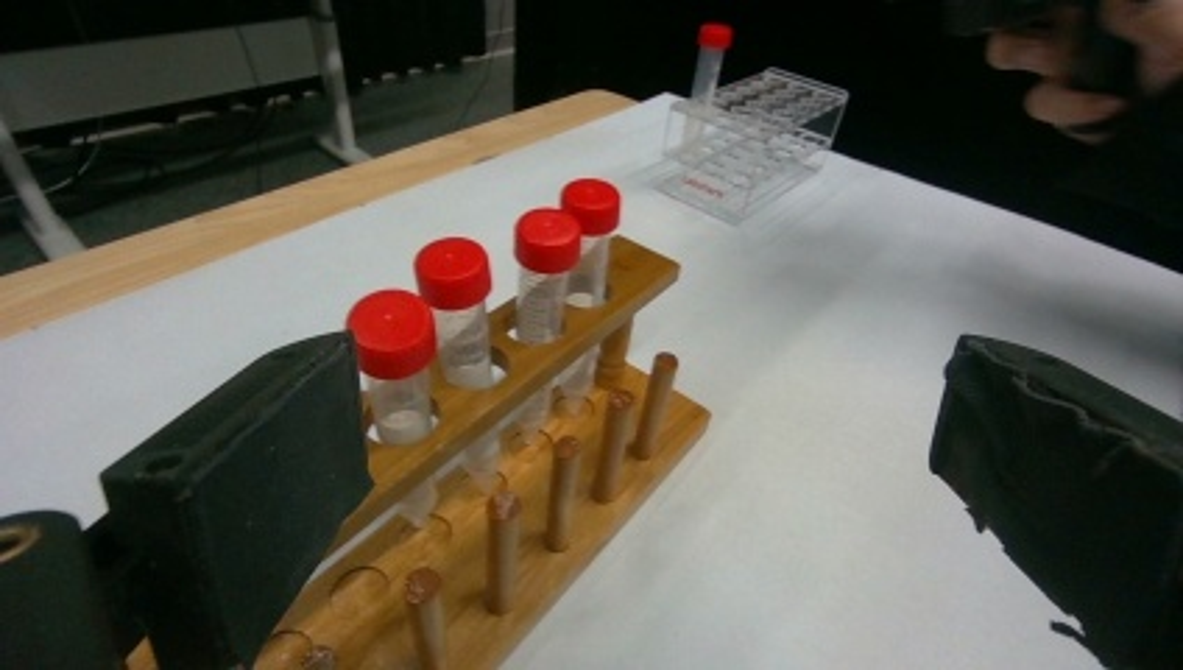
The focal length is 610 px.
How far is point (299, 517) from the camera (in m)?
0.073
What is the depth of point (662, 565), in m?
0.247
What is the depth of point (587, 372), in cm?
26.5
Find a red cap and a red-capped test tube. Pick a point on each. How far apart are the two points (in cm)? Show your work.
Red cap: at (392, 325), depth ≈ 14.4 cm
Red-capped test tube: at (548, 227), depth ≈ 18.5 cm
Gap in the image plane ≈ 4.6 cm
Depth gap = 18.5 − 14.4 = 4.1 cm
Distance = √(gap in the image plane² + depth gap²) = √(4.6² + 4.1²) = 6.2 cm
